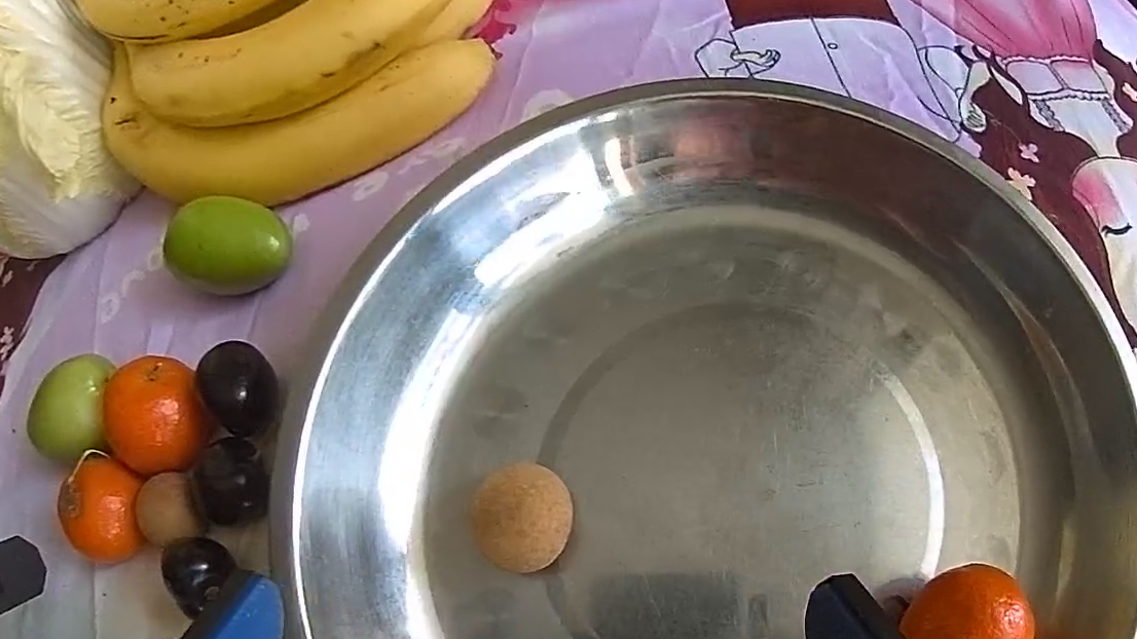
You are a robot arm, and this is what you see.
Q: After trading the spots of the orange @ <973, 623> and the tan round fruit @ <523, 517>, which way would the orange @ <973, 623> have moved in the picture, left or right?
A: left
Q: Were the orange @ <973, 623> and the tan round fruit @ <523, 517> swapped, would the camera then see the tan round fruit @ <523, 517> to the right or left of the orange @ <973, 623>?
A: right
